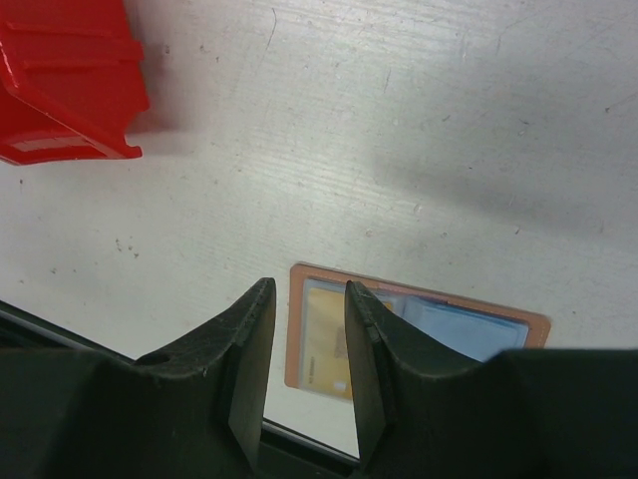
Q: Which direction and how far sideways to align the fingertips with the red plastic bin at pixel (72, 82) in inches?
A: Left: 4.5 in
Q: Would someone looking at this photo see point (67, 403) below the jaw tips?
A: Yes
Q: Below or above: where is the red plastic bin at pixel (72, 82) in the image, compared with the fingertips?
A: Above
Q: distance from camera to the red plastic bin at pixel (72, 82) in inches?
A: 7.3 in
